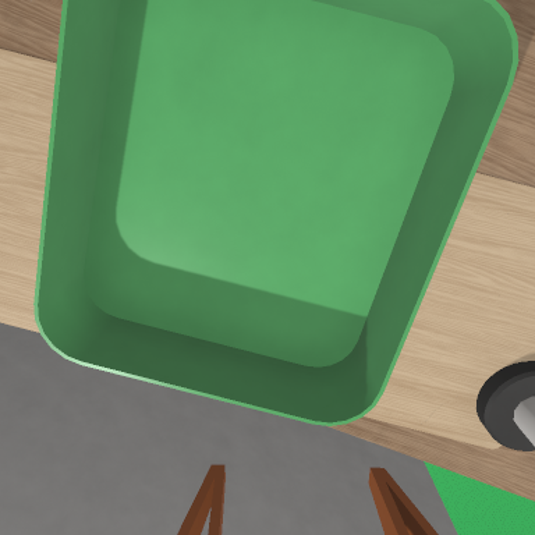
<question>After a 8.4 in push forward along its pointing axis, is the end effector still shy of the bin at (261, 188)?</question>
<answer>yes</answer>
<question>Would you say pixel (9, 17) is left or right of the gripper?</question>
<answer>To line up with pixel (9, 17), the gripper must shift left.</answer>
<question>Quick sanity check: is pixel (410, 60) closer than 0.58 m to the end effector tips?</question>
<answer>yes</answer>
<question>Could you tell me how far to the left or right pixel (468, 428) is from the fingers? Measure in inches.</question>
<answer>To be in line with pixel (468, 428), the fingertips should slide 8.4 in right.</answer>
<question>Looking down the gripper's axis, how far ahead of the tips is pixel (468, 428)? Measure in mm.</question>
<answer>Projected onto the approach axis, the distance from the fingertips to pixel (468, 428) comes to 298 mm.</answer>
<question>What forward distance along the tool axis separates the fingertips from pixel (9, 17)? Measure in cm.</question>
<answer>The axial distance from the jaws to pixel (9, 17) is 30.8 cm.</answer>
